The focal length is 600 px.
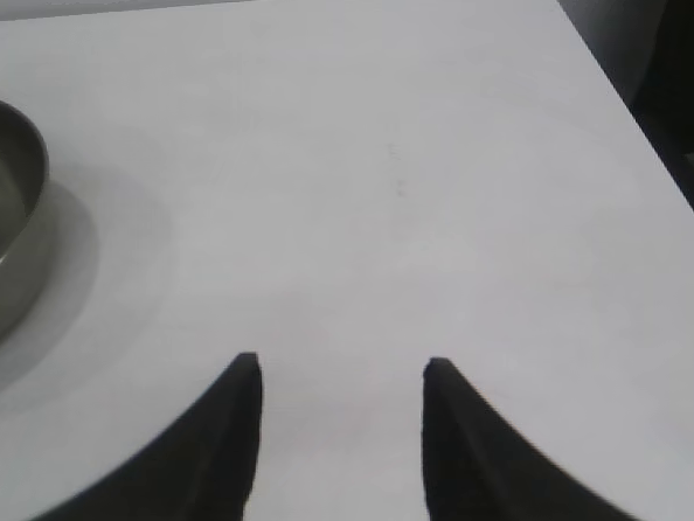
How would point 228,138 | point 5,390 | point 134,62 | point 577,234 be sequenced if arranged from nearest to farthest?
point 5,390 → point 577,234 → point 228,138 → point 134,62

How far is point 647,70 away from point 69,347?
71.4 centimetres

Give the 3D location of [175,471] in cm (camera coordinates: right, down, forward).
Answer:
(-2.2, 2.7, 7.9)

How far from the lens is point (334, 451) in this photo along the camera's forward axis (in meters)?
0.332

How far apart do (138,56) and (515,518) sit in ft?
1.934

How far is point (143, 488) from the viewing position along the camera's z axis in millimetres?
75

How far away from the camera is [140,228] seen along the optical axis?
43.7 centimetres

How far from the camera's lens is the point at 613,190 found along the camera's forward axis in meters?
0.439

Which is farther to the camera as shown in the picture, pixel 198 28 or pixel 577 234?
pixel 198 28

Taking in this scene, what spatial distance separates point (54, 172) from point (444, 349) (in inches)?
13.19

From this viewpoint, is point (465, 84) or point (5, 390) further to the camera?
point (465, 84)

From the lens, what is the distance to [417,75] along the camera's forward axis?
1.753 ft

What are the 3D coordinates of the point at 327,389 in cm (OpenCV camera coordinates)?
(-1.1, 7.6, 35.4)

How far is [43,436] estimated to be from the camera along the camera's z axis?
34.4cm

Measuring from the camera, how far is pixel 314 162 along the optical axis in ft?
1.547

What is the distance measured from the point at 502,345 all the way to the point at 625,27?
531mm

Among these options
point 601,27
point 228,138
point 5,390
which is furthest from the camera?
point 601,27

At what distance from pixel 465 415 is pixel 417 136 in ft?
1.344

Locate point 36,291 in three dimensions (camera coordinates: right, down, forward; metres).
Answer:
(-0.195, 0.019, 0.381)

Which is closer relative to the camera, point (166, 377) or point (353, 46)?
point (166, 377)

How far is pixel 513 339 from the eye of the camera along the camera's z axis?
36.8 cm

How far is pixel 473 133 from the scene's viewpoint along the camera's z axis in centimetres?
48.3

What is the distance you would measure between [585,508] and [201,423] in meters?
0.054
